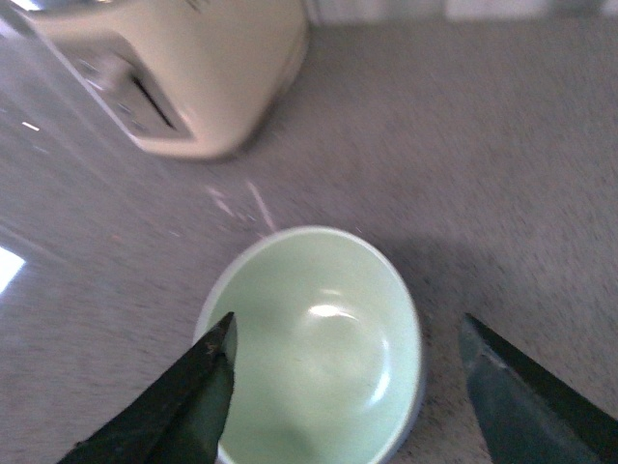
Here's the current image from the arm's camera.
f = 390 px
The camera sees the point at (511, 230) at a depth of 280 mm.
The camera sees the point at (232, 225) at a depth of 356 mm.
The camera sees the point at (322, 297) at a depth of 272 mm.
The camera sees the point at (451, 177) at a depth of 319 mm.
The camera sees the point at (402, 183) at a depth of 329 mm.
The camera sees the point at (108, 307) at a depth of 343 mm.
